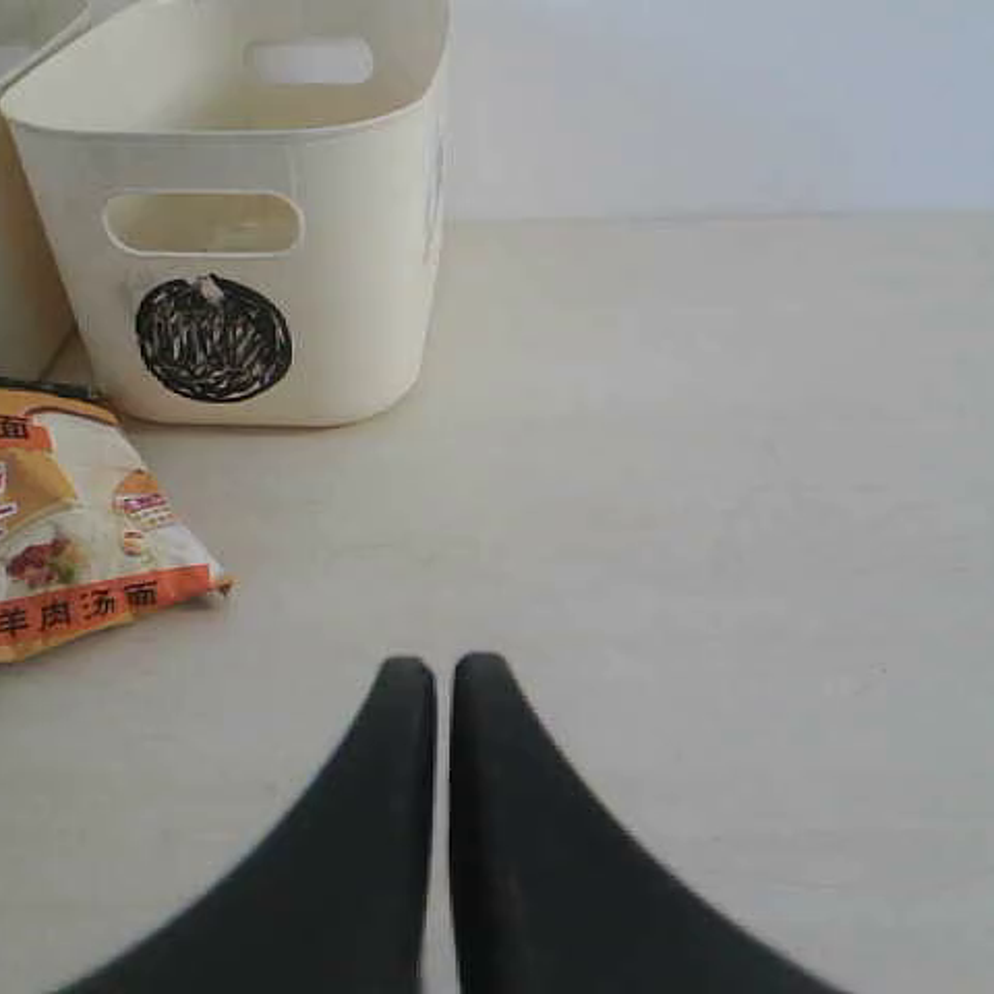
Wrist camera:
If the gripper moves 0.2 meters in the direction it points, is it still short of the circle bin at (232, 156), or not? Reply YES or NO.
YES
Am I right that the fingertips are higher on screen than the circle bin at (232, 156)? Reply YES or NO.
NO.
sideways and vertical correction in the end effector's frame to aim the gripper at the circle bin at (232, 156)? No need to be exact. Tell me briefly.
Shift 0.08 meters left and 0.04 meters up.
